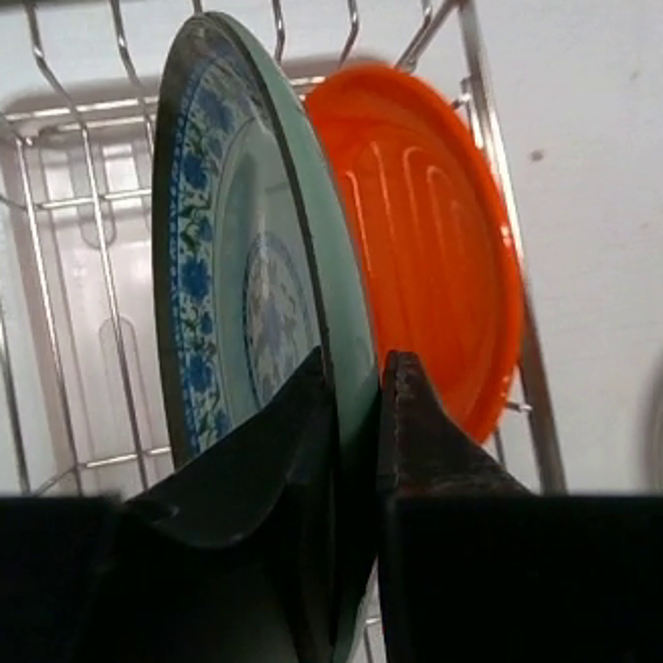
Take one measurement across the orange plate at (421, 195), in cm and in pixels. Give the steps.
Physical span: about 12.4 cm
Edges: (378, 65), (487, 436)
Span in the image = sqrt((487 - 378)^2 + (436 - 65)^2) = 387 px
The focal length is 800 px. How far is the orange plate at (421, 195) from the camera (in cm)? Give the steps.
Distance from the camera = focal length * physical span / span in the image = 800 * 12.4 / 387 = 25.6 cm
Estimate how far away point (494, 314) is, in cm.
23.7
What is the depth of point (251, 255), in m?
0.21
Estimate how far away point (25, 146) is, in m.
0.36
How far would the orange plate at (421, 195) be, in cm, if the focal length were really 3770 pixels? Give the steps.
Distance from the camera = focal length * physical span / span in the image = 3770 * 12.4 / 387 = 120.8 cm
